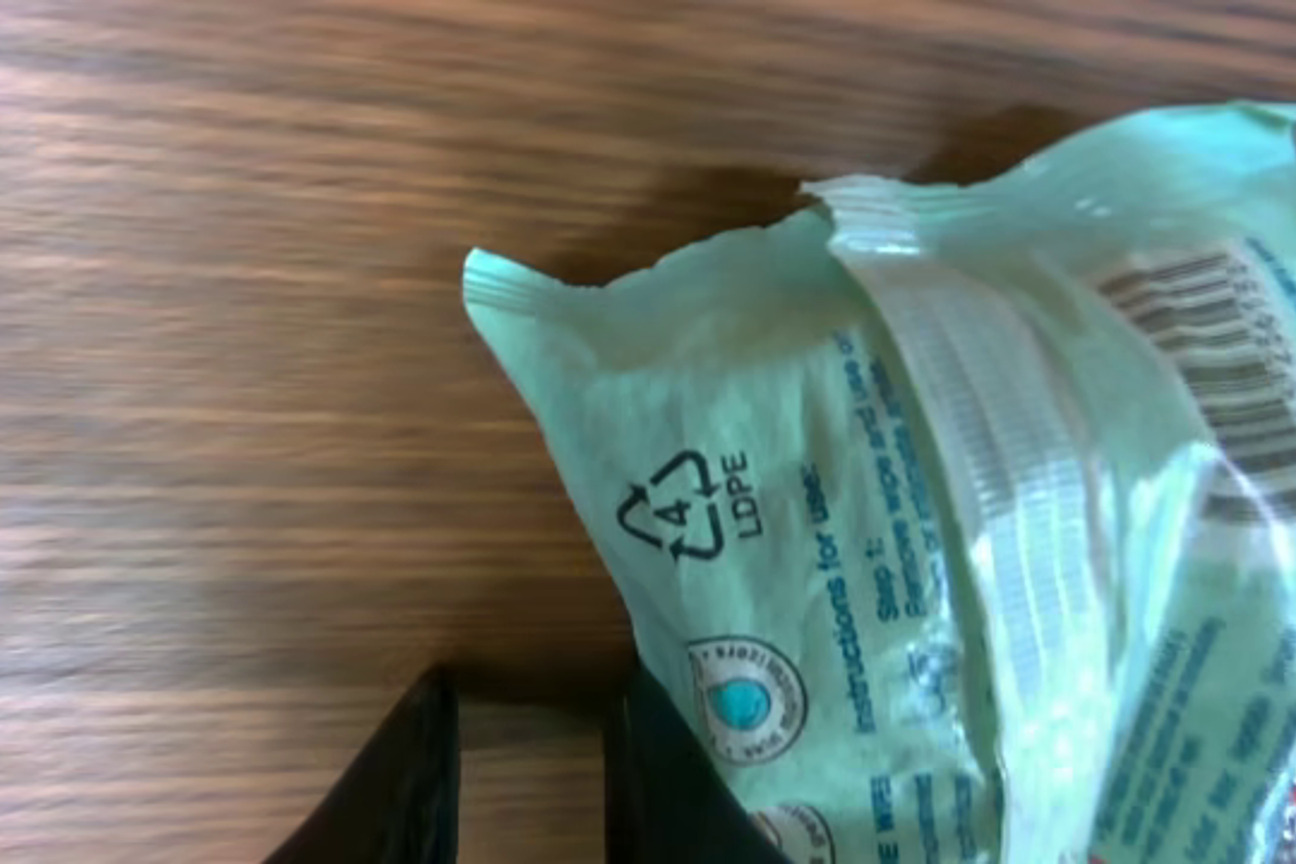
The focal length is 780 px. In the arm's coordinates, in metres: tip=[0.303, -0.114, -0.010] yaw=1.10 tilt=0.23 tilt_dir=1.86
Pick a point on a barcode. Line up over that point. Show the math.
Barcode: pixel (1208, 315)
Going straight down, the gripper lands at: (524, 689)
Offset right in the picture ≈ 0.062 m
Offset up in the picture ≈ 0.050 m
Picture right, in the arm's axes = (cos(yaw), sin(yaw)) = (cos(1.10), sin(1.10)) = (0.454, 0.891)
Picture up, in the arm's axes = (-sin(yaw), cos(yaw)) = (-0.891, 0.454)
Move = offset right * picture right + offset up * picture up = 0.062 * (0.454, 0.891) + 0.050 * (-0.891, 0.454) = (-0.016, 0.078) m
Target = tip + move = (0.303, -0.114) + (-0.016, 0.078) = (0.287, -0.036) m
Distance to move = sqrt((-0.016)^2 + 0.078^2) = 0.080 m
Lined up to begin with (within 0.02 m)? 0.080 >= 0.02, so no
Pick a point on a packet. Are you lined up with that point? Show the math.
Packet: pixel (920, 553)
Going straight down, the gripper lands at: (524, 689)
Offset right in the picture ≈ 0.032 m
Offset up in the picture ≈ 0.030 m
Picture right, in the arm's axes = (cos(yaw), sin(yaw)) = (cos(1.10), sin(1.10)) = (0.454, 0.891)
Picture up, in the arm's axes = (-sin(yaw), cos(yaw)) = (-0.891, 0.454)
Move = offset right * picture right + offset up * picture up = 0.032 * (0.454, 0.891) + 0.030 * (-0.891, 0.454) = (-0.012, 0.042) m
Target = tip + move = (0.303, -0.114) + (-0.012, 0.042) = (0.291, -0.072) m
Distance to move = sqrt((-0.012)^2 + 0.042^2) = 0.044 m
Lined up (within 0.02 m)? 0.044 >= 0.02, so no
